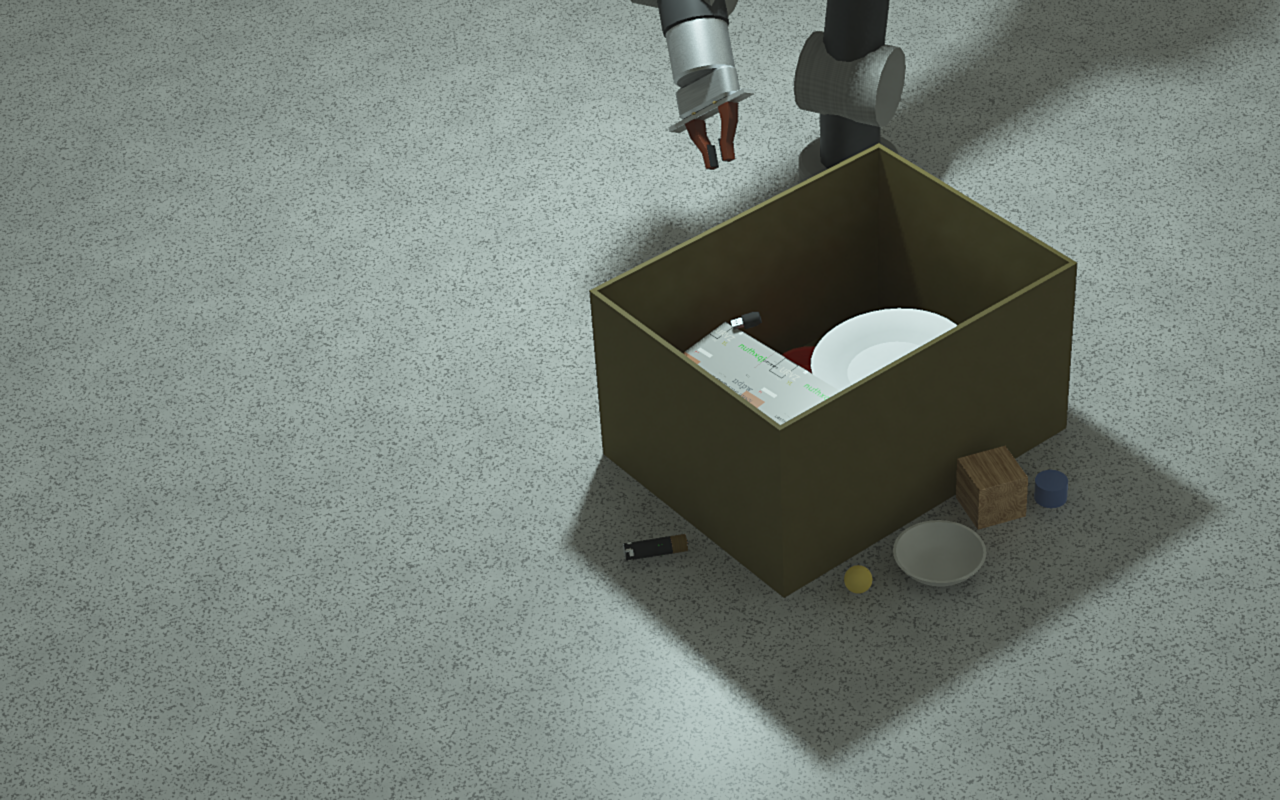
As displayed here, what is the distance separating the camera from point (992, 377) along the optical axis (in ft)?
8.517

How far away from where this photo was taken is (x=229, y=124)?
3294 millimetres

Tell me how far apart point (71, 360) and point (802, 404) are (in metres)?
0.890

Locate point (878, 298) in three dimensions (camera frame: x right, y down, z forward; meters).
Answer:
(0.273, -0.116, 2.906)

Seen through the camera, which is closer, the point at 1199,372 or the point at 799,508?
the point at 799,508

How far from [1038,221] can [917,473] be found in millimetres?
556

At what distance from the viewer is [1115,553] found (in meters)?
2.575

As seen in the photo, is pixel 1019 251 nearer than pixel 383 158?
Yes

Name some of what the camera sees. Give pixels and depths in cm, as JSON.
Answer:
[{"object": "cylinder", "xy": [1051, 488], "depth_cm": 262.2}, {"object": "battery", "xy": [655, 547], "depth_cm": 259.7}]

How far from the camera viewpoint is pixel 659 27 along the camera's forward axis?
3.424m

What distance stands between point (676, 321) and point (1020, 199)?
0.578 metres

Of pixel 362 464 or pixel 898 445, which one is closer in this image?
pixel 898 445

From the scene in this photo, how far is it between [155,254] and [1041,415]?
1101 mm

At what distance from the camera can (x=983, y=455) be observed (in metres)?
2.621

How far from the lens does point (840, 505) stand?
2535 mm

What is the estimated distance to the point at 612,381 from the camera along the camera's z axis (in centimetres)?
264.8

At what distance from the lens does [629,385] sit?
262.1 cm

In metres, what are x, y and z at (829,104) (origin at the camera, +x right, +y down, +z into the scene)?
(0.224, -0.349, 3.002)
